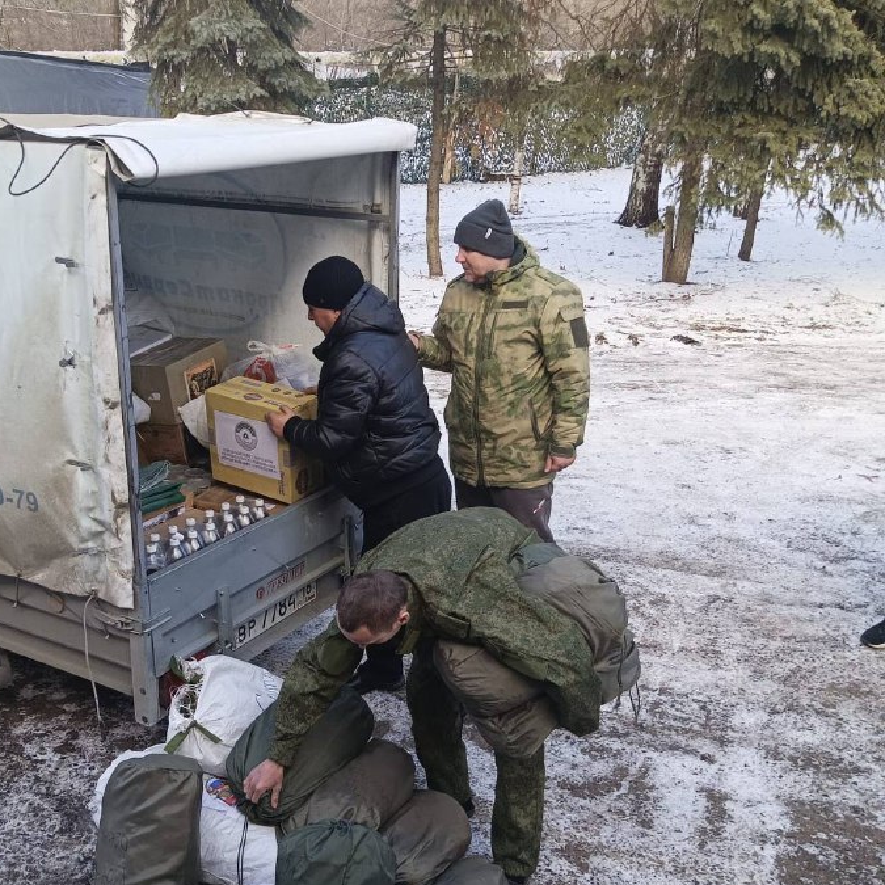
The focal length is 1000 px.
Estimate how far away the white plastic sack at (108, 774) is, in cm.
356.8
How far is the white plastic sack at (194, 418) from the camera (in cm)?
486.7
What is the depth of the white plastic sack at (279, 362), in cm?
503.9
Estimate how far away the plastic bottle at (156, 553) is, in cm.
395.1
